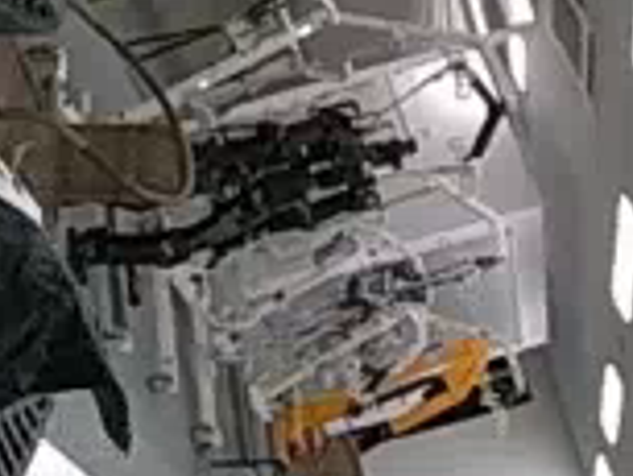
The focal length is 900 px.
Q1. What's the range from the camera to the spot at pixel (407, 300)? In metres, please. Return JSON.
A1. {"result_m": 4.43}

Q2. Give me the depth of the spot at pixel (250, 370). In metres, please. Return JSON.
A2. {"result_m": 5.80}

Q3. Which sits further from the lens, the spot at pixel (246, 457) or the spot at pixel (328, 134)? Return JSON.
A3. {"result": "spot at pixel (246, 457)"}

